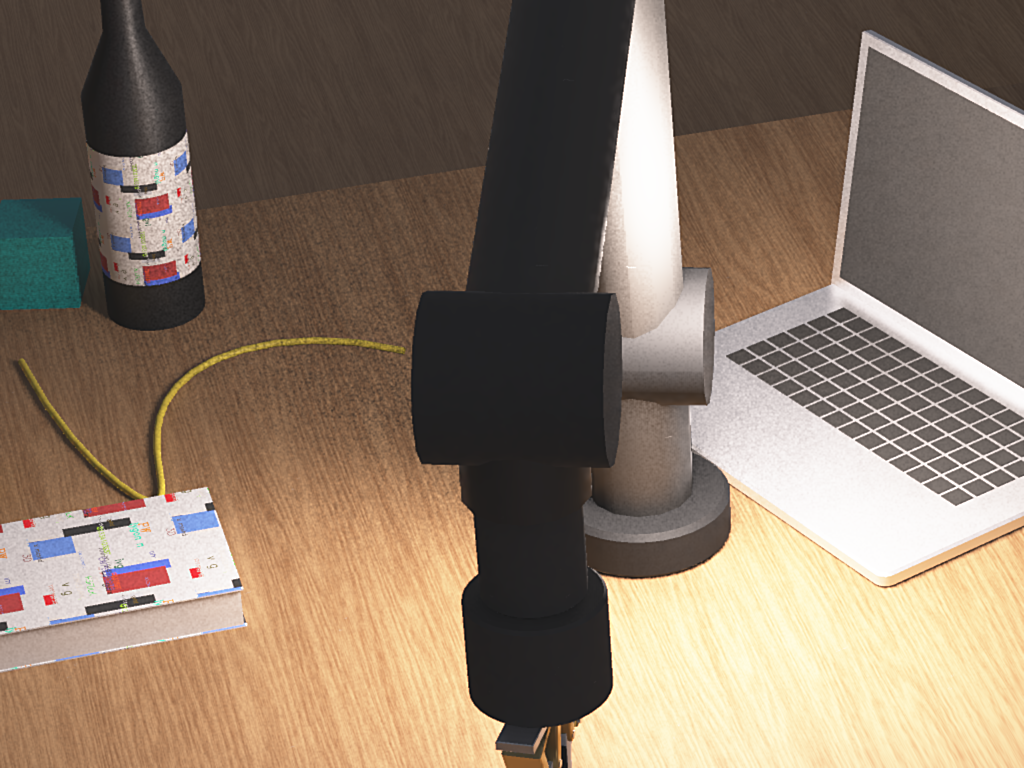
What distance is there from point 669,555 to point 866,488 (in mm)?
162

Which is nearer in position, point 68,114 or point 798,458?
point 798,458

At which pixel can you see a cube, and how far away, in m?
[42, 253], 3.046 m

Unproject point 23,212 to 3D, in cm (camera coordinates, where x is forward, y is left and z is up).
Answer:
(307.5, 37.9, 13.3)

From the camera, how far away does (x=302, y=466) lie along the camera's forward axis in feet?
9.361

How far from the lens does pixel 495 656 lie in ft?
7.097

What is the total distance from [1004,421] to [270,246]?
639 mm

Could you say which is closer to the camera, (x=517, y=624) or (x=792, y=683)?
(x=517, y=624)

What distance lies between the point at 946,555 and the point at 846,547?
0.068 metres

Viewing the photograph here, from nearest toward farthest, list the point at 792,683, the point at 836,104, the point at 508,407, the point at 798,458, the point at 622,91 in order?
1. the point at 508,407
2. the point at 622,91
3. the point at 792,683
4. the point at 798,458
5. the point at 836,104

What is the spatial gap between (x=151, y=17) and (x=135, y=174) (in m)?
2.247

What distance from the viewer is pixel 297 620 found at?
268.5 centimetres

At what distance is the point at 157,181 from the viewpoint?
297.0cm

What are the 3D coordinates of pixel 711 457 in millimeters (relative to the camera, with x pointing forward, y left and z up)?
(2811, -141, -52)

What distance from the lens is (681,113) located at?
4.861 m

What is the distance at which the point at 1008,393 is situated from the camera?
9.391 feet

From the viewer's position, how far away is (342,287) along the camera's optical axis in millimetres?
3074

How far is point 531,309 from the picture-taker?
82.12 inches
